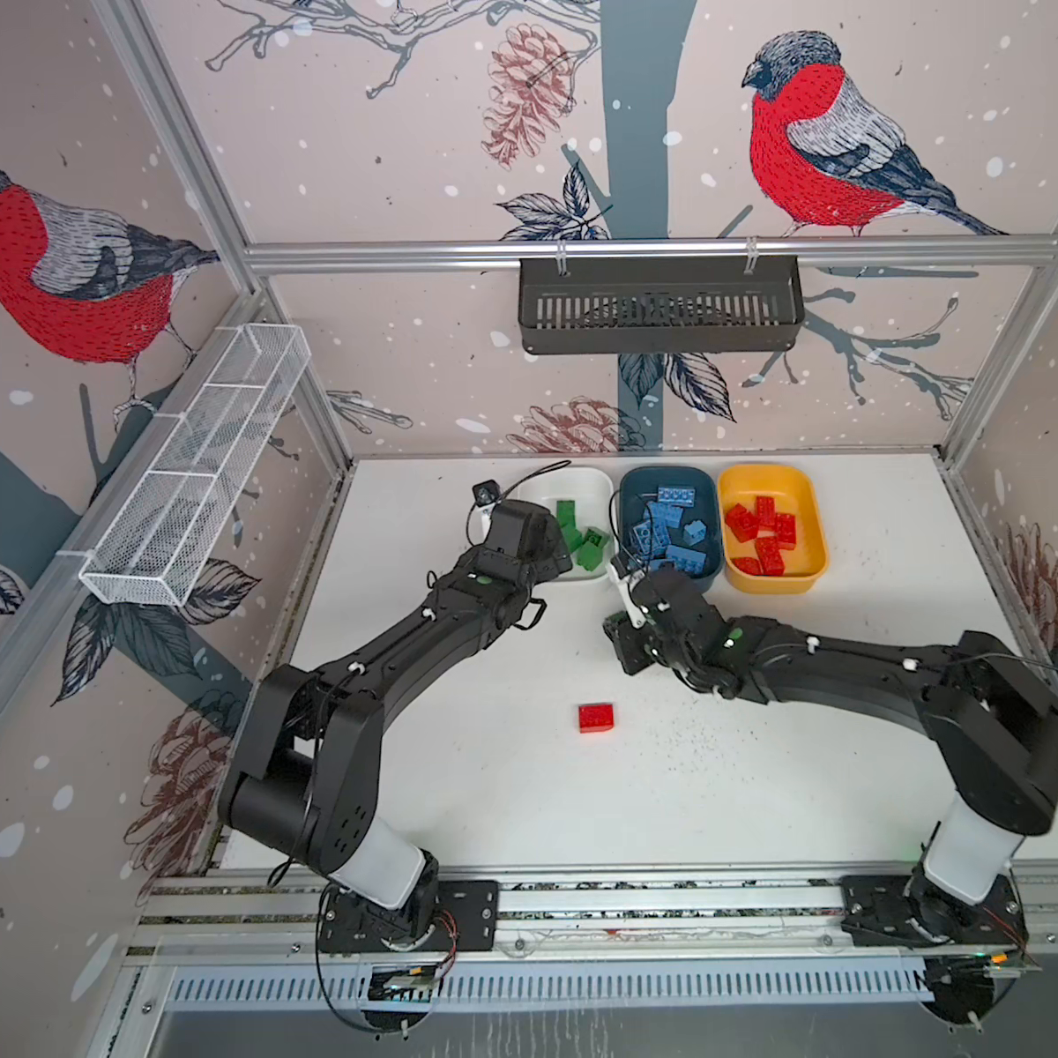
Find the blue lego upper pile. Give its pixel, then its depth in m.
(686, 497), 1.150 m
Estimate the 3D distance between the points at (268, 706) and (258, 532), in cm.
64.5
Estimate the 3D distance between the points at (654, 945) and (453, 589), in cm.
47.6
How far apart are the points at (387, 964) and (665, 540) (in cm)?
67.4
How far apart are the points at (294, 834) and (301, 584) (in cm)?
75.2
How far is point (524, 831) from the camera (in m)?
0.83
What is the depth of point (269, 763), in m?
0.46
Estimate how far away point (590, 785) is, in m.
0.86
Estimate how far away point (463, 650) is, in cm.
60.7
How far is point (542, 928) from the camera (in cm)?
74.2
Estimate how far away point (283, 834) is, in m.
0.45
